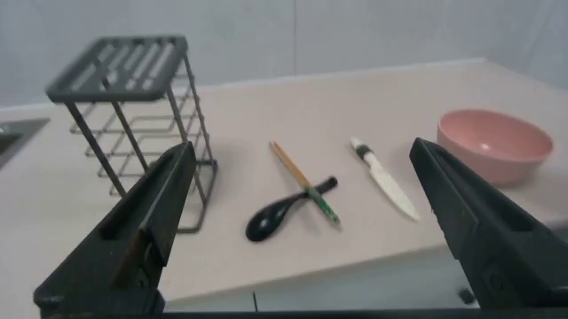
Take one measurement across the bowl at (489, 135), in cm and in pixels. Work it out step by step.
True size ~ 15.4 cm
Edges: (456, 110), (534, 170)
Apparent size = sqrt((534 - 456)**2 + (170 - 110)**2) = 98 px
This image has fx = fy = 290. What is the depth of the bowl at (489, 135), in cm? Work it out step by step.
Distance = focal length * true size / apparent size = 290 * 15.4 / 98 = 45.6 cm
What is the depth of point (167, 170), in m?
0.10
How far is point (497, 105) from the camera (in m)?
0.71
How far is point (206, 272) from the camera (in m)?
0.34
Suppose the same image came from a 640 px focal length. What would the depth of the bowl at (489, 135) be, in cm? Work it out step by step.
Distance = focal length * true size / apparent size = 640 * 15.4 / 98 = 100.6 cm
